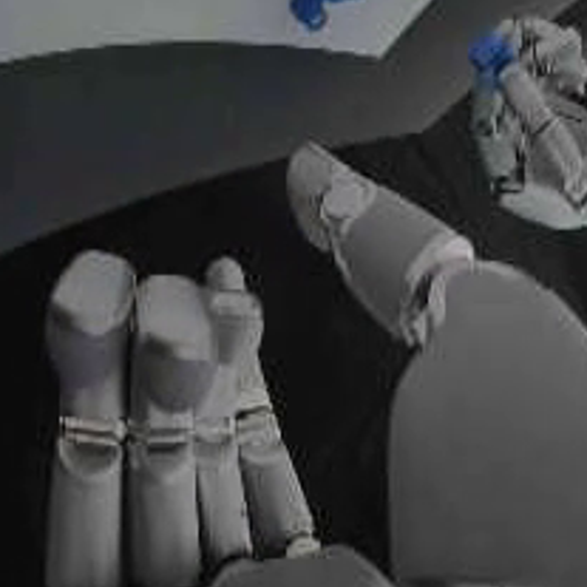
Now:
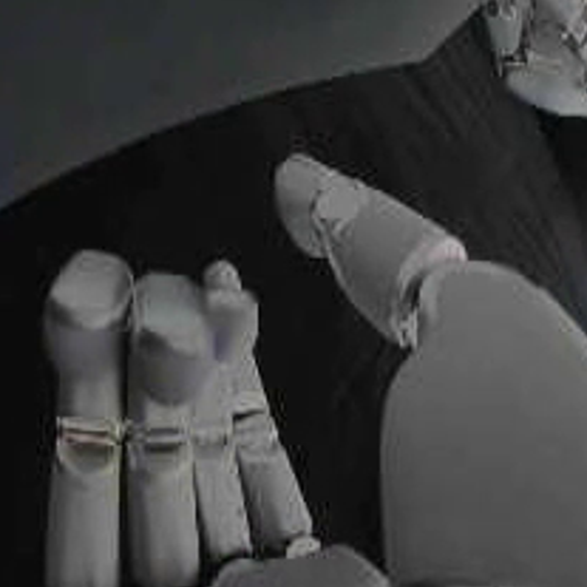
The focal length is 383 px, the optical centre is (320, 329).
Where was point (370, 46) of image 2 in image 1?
[367, 120]
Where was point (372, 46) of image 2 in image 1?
[370, 120]
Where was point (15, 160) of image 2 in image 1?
[15, 214]
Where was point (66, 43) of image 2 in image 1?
[66, 114]
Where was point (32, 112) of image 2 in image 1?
[32, 173]
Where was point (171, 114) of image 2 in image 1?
[168, 180]
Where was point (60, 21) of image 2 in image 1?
[61, 93]
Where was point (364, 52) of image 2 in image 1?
[362, 125]
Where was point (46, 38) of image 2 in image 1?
[47, 108]
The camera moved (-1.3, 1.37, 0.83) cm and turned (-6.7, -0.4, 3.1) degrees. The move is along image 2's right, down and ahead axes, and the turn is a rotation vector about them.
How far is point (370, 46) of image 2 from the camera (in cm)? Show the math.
Same point in image 1: (367, 120)
Lens distortion: too large to triangulate
Depth: about 50.2 cm
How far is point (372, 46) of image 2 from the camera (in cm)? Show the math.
Same point in image 1: (370, 120)
Lens distortion: too large to triangulate
Depth: about 51.0 cm
